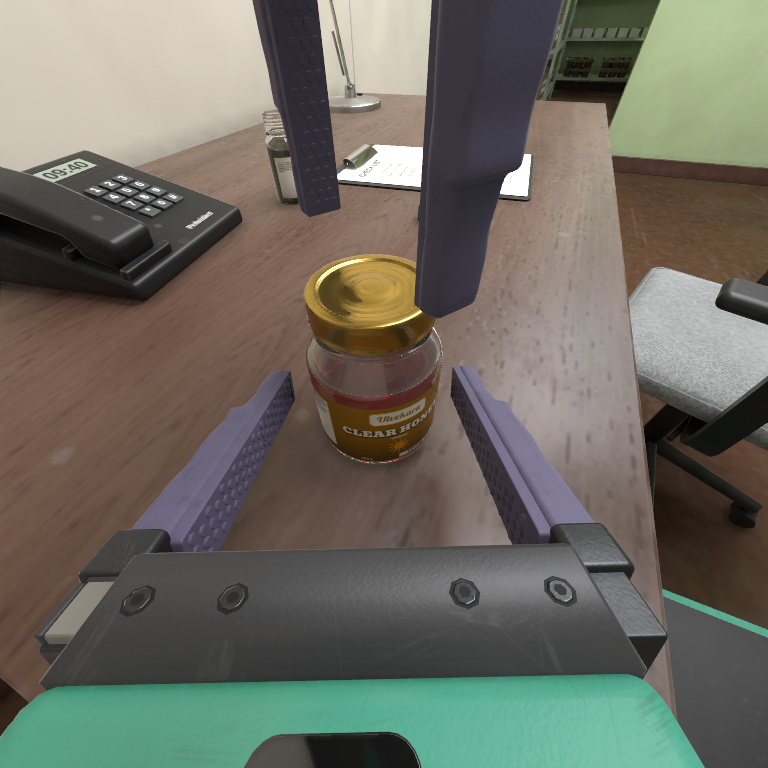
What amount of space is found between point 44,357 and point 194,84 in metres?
0.748

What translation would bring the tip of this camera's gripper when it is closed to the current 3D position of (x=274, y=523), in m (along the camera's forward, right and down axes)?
(0.004, -0.052, 0.074)

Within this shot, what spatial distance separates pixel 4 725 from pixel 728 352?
157.1 centimetres

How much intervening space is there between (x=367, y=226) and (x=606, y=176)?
1.338ft

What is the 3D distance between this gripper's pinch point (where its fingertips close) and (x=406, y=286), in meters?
0.052

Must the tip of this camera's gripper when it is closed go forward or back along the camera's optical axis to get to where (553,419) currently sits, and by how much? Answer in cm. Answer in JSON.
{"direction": "forward", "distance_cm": 4.4}

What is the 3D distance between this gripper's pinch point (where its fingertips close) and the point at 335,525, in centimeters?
7.7

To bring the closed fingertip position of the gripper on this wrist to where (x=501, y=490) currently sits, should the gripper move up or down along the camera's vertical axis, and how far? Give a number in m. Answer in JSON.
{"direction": "down", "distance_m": 0.032}

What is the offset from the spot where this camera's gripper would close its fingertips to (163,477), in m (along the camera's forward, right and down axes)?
(0.023, -0.123, 0.055)

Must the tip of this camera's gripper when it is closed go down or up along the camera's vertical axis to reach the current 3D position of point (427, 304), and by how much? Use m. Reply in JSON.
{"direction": "up", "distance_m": 0.023}

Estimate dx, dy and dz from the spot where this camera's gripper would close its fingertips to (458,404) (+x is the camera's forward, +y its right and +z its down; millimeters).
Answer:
(-19, 40, 10)

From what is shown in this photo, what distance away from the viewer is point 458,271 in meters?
0.087

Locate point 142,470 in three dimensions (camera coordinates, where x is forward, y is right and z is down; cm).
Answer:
(19.4, -14.4, 5.1)

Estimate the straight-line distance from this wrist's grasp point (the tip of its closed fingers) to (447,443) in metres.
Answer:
0.068

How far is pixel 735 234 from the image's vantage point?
6.359 feet

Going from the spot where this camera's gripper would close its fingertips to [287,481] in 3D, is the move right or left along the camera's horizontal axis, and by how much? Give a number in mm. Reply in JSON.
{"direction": "left", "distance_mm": 49}

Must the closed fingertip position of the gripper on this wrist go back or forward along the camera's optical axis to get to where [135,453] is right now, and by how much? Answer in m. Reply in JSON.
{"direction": "forward", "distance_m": 0.034}

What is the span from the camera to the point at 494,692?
0.132 feet

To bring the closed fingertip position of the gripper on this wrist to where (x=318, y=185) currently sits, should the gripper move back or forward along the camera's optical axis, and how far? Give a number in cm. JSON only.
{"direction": "back", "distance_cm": 2.6}

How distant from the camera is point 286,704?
0.130ft
